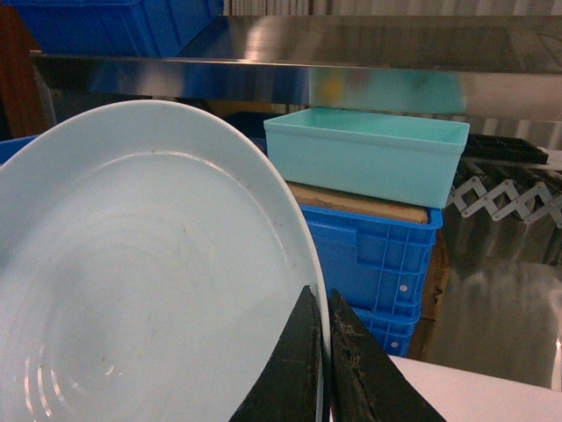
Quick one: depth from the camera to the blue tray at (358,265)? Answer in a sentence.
The camera sees the blue tray at (358,265) at a depth of 533 millimetres.
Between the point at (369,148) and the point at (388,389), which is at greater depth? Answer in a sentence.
Ranking the point at (369,148) and the point at (388,389) by depth, the farther comes out as the point at (369,148).
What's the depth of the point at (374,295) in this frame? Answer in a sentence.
The point at (374,295) lies at roughly 545 millimetres from the camera.
